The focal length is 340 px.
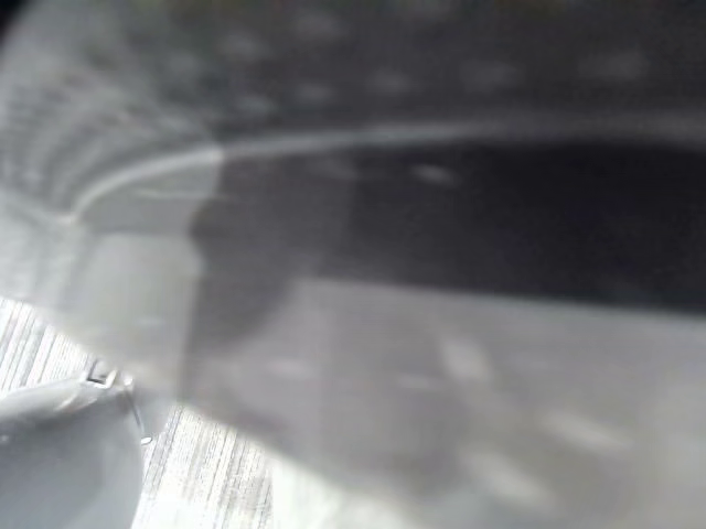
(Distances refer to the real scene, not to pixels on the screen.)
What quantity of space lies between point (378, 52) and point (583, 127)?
0.037 m

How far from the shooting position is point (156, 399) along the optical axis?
0.591 feet

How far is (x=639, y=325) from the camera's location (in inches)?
2.40

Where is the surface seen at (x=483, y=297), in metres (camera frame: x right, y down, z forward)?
(0.025, 0.003, 0.070)

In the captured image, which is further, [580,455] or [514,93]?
[580,455]

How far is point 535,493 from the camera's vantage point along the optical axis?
7.3 cm

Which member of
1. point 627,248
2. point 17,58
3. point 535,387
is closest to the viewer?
point 627,248

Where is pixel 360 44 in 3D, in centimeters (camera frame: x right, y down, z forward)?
(0.0, -4.3, 6.2)

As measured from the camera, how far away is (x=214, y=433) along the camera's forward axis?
0.486 m

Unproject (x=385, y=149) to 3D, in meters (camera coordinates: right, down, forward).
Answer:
(0.005, -0.025, 0.065)

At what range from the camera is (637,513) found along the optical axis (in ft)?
0.227

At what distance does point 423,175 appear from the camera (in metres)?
0.062

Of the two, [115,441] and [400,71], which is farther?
[115,441]

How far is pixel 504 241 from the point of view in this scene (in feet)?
0.208

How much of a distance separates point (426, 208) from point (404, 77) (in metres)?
0.025

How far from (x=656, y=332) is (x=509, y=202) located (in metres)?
0.034

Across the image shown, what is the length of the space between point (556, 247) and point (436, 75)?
1.48 inches

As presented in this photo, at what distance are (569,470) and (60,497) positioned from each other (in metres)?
0.162

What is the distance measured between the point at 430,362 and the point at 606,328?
0.036 metres

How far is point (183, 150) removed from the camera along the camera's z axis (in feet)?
0.405

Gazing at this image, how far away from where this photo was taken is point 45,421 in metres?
0.131

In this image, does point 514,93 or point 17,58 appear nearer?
point 514,93

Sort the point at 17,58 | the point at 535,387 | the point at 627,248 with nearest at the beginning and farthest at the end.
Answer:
the point at 627,248, the point at 535,387, the point at 17,58
